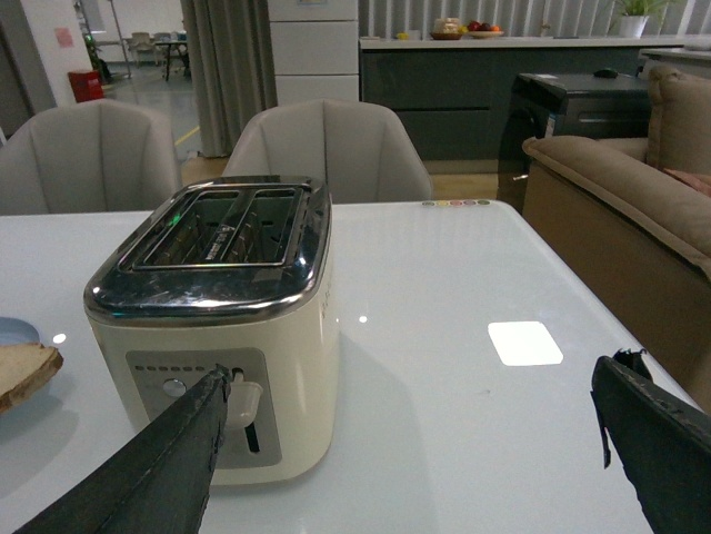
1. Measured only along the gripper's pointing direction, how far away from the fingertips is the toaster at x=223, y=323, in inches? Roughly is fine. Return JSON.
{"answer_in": 5}
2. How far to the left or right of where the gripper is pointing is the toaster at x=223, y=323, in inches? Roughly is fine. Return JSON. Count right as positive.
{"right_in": -3}
